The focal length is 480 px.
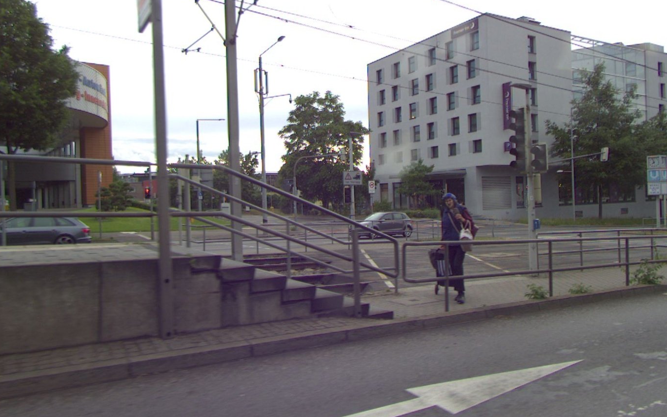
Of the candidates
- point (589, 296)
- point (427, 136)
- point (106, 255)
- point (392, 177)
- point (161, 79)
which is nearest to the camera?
point (106, 255)

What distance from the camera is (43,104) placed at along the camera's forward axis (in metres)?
21.8

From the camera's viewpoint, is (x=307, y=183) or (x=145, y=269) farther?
(x=307, y=183)

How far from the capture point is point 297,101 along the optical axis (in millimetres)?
56045

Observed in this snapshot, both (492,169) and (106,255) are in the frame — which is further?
(492,169)

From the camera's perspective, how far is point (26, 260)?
13.2 feet

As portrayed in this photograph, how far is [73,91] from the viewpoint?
23.7 m

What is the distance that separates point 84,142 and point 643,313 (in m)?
63.2

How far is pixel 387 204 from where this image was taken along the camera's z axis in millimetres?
54178

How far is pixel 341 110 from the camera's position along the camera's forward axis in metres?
55.3

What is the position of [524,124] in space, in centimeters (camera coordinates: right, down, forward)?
(424, -181, 1098)

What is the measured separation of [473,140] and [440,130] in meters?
4.74

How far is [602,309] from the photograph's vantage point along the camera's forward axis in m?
6.90

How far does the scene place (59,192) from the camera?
253 ft

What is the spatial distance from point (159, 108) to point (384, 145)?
62.9 m

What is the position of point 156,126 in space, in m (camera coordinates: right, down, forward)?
(-1.72, -0.76, 4.54)

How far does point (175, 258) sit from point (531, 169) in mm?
8800

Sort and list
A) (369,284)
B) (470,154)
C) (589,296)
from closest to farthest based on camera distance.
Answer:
(589,296), (369,284), (470,154)

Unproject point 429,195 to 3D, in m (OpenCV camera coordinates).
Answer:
(11.72, -1.60, 60.20)

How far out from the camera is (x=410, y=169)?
51.7 metres

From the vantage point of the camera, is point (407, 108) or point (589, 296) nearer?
point (589, 296)

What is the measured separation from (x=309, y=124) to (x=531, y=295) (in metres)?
49.4

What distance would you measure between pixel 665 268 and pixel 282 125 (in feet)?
154
